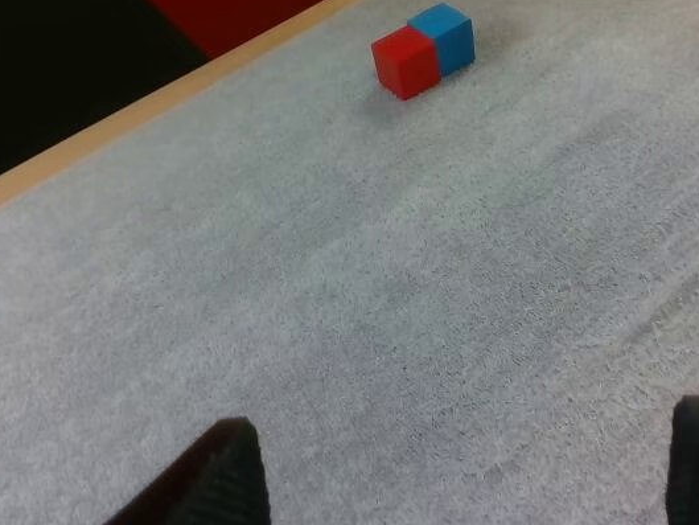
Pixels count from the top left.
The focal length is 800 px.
Query: Is the red cube at 404,54 too wide relative to a 3.3 centimetres gripper opening?
Result: yes
Query: Measured from the camera's view, what's the offset of the red cube at 404,54 from the blue cube at 440,23 in left/right, up/down and forward/back? Report lengths in centimetres.
Result: left: 2.9, down: 3.1, back: 2.3
